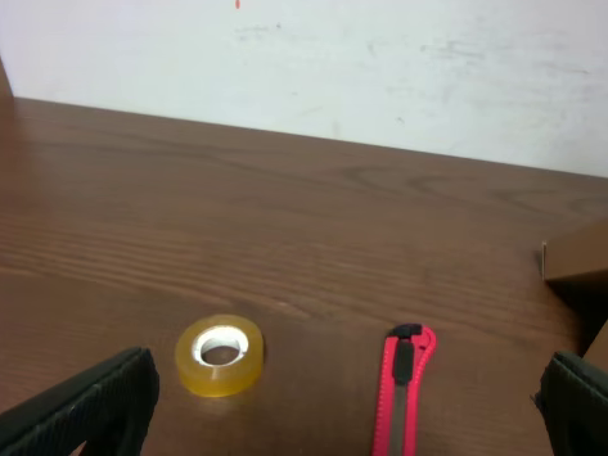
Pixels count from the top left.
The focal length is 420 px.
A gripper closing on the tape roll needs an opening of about 5.5 cm.
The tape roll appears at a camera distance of 26.0 cm.
